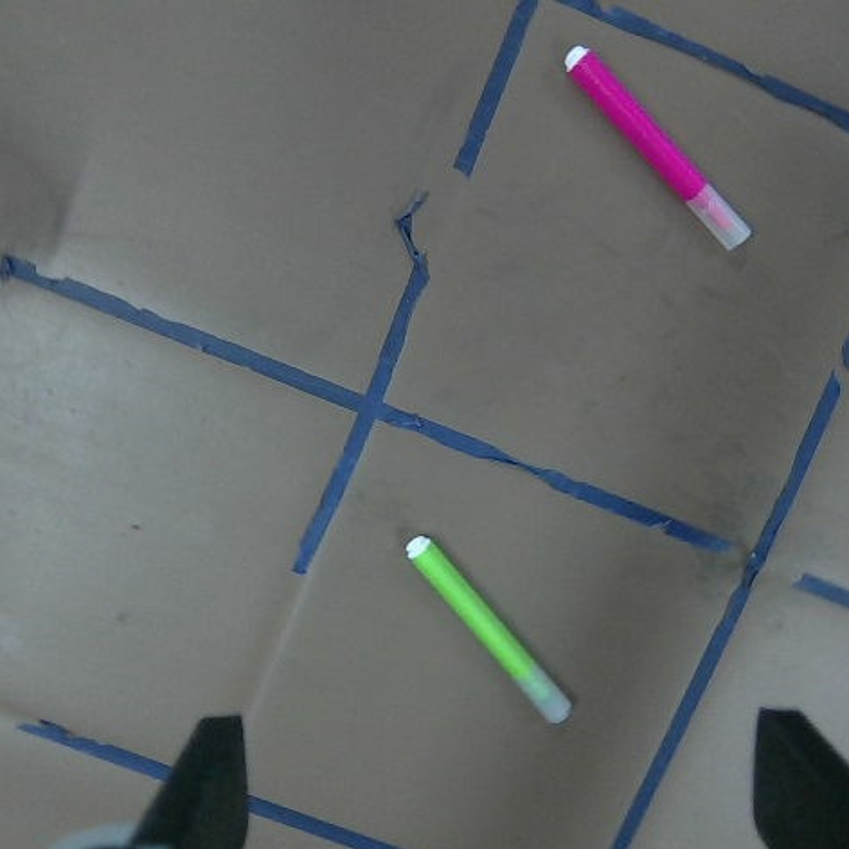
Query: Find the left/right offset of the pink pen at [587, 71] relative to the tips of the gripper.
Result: Right 2.6 inches
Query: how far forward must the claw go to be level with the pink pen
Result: 11.4 inches
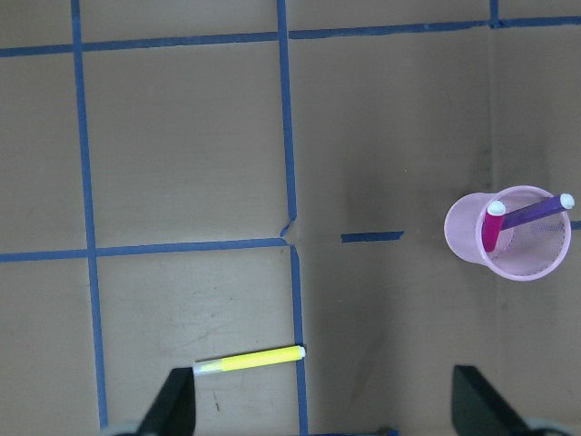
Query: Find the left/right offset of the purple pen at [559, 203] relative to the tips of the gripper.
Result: Right 8.9 inches
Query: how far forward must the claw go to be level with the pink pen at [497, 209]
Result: 9.0 inches
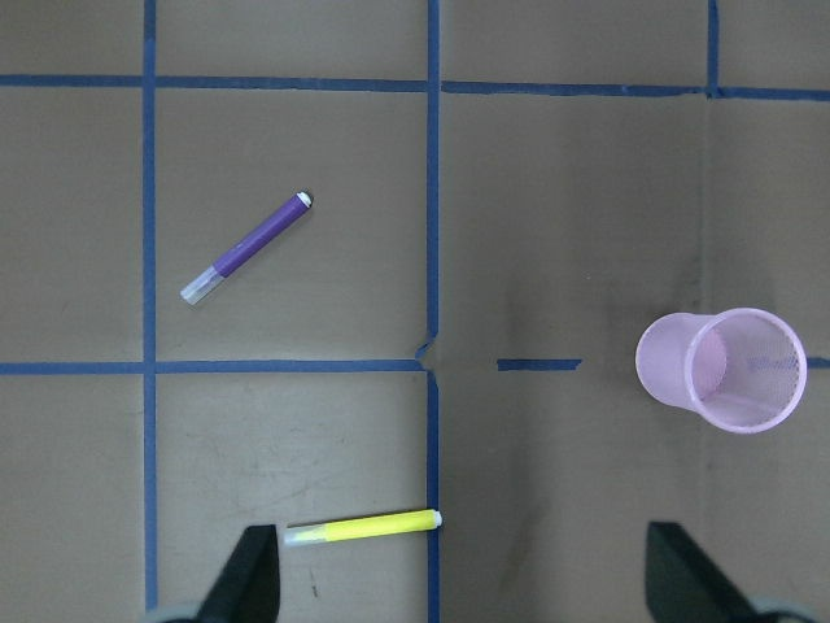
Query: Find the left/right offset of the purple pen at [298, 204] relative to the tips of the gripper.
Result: Left 4.4 inches
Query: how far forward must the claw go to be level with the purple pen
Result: 14.0 inches
